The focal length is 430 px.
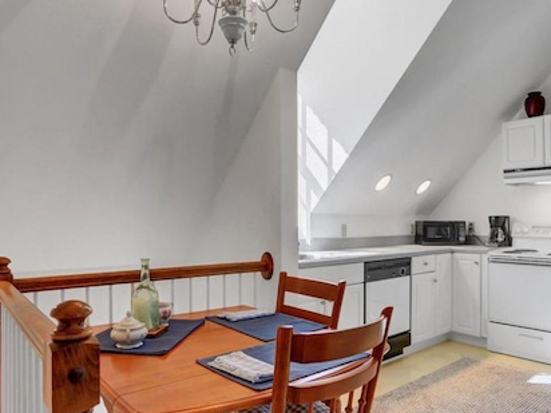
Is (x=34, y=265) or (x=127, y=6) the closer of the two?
(x=127, y=6)

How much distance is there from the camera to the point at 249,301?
2.88m

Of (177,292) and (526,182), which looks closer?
(177,292)

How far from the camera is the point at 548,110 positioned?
410 cm

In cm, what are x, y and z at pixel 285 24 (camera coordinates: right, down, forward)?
(6, -102, 249)

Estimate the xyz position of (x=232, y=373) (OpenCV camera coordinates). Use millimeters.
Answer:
(-122, 481, 1233)

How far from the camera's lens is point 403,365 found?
3468 millimetres

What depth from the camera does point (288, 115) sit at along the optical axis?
8.61 ft

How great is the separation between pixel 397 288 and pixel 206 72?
2243 mm

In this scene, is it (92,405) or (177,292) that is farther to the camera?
(177,292)

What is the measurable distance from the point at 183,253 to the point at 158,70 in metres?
1.22

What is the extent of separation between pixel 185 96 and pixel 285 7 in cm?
73

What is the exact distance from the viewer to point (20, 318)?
1068 millimetres

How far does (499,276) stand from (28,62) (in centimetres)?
369

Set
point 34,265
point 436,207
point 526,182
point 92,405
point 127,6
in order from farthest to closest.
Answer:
point 436,207, point 526,182, point 34,265, point 127,6, point 92,405

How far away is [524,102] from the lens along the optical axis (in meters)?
4.12

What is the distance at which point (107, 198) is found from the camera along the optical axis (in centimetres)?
264

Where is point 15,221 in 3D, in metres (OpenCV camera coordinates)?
(-1.37, 0.08, 2.39)

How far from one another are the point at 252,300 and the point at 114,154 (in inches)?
48.2

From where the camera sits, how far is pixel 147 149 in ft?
8.51

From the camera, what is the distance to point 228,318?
6.13 ft

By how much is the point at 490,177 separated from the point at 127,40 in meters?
3.78

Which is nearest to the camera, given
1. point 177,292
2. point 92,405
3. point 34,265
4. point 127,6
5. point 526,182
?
point 92,405
